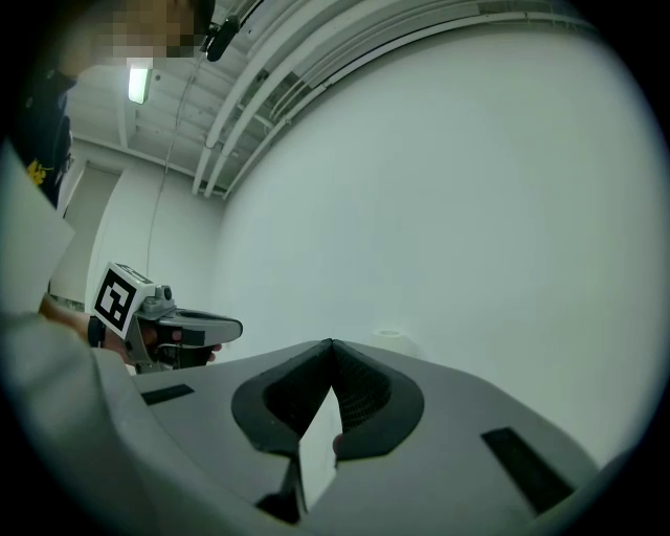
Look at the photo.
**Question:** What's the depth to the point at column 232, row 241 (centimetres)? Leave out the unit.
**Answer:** 118.5

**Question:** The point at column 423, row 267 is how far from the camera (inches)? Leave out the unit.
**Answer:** 11.6

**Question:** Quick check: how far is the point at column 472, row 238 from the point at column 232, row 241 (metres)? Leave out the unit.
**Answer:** 1.470

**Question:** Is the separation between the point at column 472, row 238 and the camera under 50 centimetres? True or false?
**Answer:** true

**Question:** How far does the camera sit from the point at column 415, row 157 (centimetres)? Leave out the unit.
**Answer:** 33.8

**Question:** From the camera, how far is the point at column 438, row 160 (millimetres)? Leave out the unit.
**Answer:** 298

